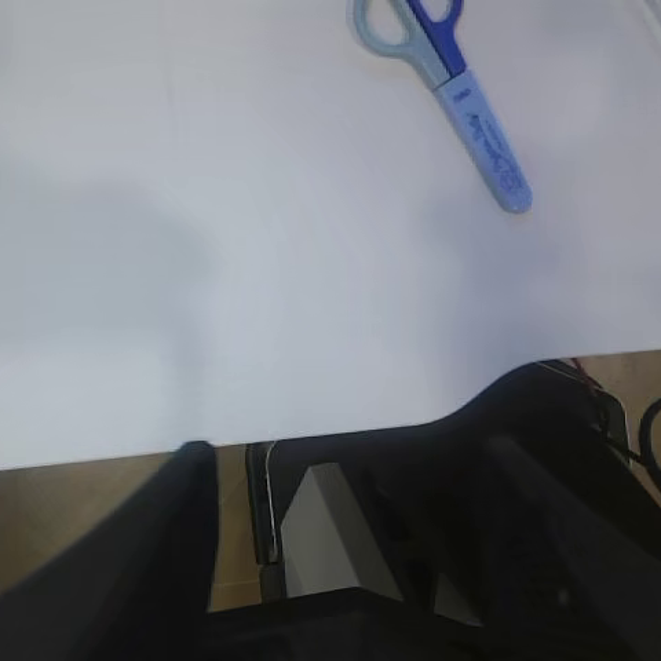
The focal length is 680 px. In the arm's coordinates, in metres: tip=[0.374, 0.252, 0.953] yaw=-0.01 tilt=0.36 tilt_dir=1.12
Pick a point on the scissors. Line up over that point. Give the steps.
Scissors: at (431, 48)
Where the gripper would land: (276, 360)
Gap right in the picture ≈ 0.069 m
Gap up in the picture ≈ 0.140 m
Picture right, in the arm's axes = (cos(yaw), sin(yaw)) = (cos(-0.01), sin(-0.01)) = (1.000, -0.010)
Picture up, in the arm's axes = (-sin(yaw), cos(yaw)) = (0.010, 1.000)
Move = gap right · picture right + gap up · picture up = 0.069 · (1.000, -0.010) + 0.140 · (0.010, 1.000) = (0.070, 0.139) m
Target = tip + move = (0.374, 0.252) + (0.070, 0.139) = (0.444, 0.391) m
Distance to move = √(0.070² + 0.139²) = 0.156 m
Lined up before the move (within 0.02 m)? 0.156 ≥ 0.02, so no
